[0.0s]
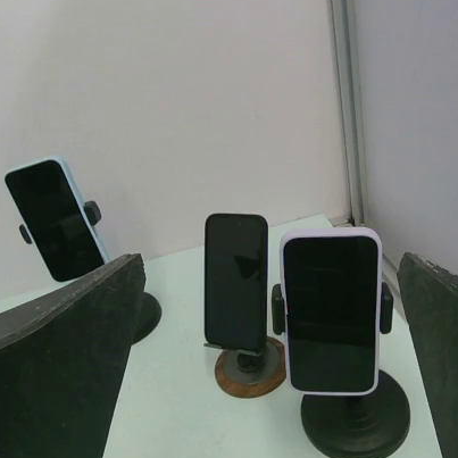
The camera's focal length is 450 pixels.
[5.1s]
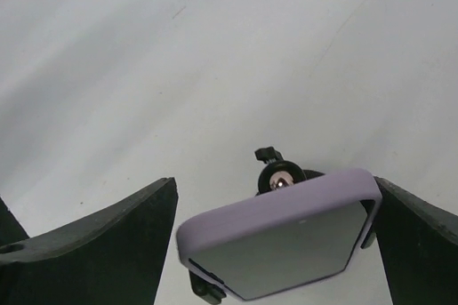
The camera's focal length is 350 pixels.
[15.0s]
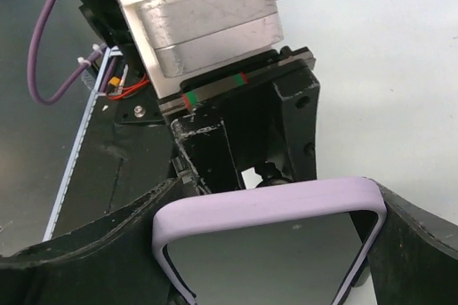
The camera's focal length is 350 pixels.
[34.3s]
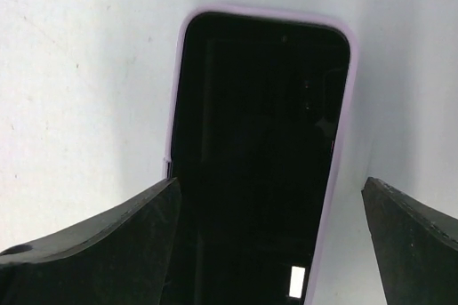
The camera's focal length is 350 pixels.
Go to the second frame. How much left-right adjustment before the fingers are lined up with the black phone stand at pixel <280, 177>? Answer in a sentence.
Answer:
That's 0.005 m to the right.
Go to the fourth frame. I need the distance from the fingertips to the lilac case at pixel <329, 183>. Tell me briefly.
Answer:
Around 0.025 m to the lilac case at pixel <329, 183>.
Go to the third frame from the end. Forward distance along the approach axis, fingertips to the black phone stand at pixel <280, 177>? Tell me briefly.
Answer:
Approx. 0.025 m.
